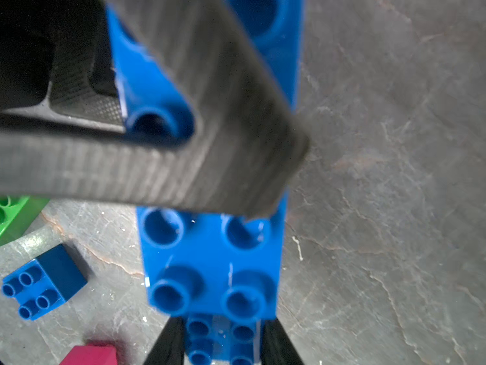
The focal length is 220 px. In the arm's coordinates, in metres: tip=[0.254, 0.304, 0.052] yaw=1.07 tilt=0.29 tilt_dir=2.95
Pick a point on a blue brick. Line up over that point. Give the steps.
Blue brick: at (49, 280)
Spot straight below the gripper: (224, 319)
Offset right in the picture ≈ -0.109 m
Offset up in the picture ≈ -0.005 m (measured in the arm's xy plane; from this camera angle, the point appears above the landing spot)
Picture right, in the arm's axes = (cos(yaw), sin(yaw)) = (cos(1.07), sin(1.07)) = (0.480, 0.877)
Picture up, in the arm's axes = (-sin(yaw), cos(yaw)) = (-0.877, 0.480)
Move = offset right · picture right + offset up · picture up = -0.109 · (0.480, 0.877) + (-0.005) · (-0.877, 0.480) = (-0.048, -0.098) m
New position = tip + move = (0.254, 0.304) + (-0.048, -0.098) = (0.206, 0.206) m
Distance to move = √((-0.048)² + (-0.098)²) = 0.109 m
Lined up before moving (within 0.02 m)? 0.109 ≥ 0.02, so no
